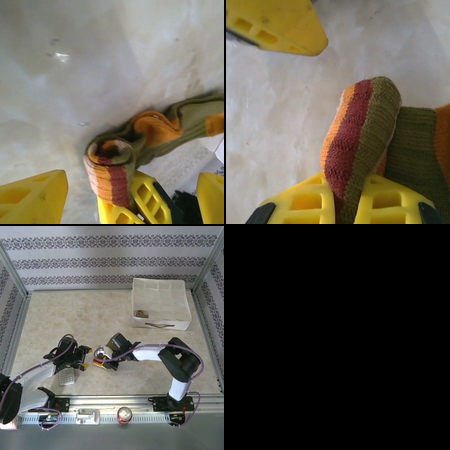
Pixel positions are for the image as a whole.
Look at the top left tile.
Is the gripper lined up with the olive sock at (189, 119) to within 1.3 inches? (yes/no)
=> No
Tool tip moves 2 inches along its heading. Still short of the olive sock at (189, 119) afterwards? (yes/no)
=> Yes
